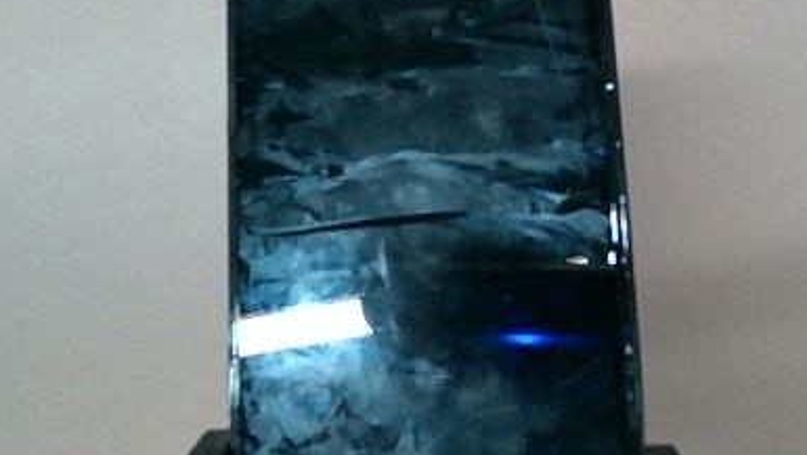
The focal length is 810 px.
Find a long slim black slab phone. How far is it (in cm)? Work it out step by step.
Location: (437, 357)
Endpoints: (231, 249), (627, 243)
Size in pixels = sqrt((627 - 231)**2 + (249 - 243)**2) = 396 px
Real size ~ 7.0 cm
Distance from the camera = focal length * real size / size in pixels = 810 * 7.0 / 396 = 14.3 cm
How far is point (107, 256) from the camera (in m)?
0.362
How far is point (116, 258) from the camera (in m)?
0.362
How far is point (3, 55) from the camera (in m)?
0.358
